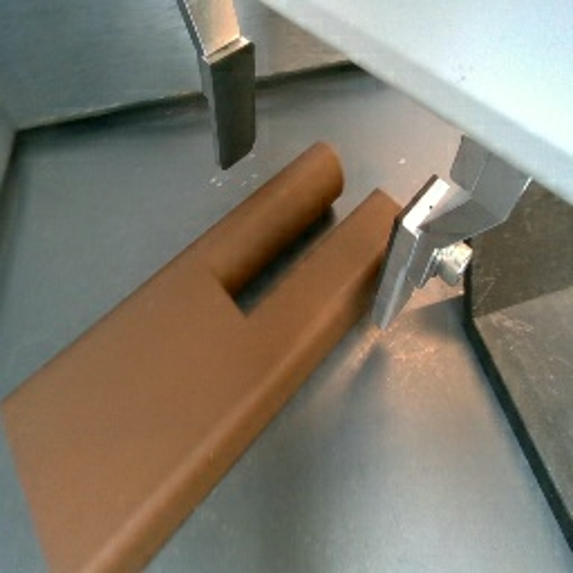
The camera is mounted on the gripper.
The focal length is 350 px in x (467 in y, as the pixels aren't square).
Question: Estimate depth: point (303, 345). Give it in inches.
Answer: about 4.8 in

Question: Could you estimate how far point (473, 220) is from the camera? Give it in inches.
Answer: about 3.9 in

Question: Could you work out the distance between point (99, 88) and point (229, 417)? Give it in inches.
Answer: about 7.0 in

